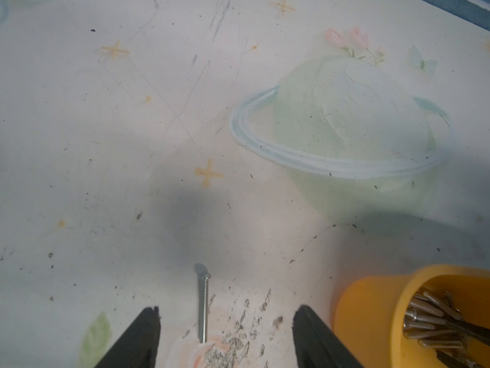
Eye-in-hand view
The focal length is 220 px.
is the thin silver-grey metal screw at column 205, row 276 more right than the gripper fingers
no
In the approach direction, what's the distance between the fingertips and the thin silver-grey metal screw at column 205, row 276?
0.056 m from the fingertips.
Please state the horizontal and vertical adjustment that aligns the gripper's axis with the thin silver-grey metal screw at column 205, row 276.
Move the gripper 0.015 m left and 0.044 m down.
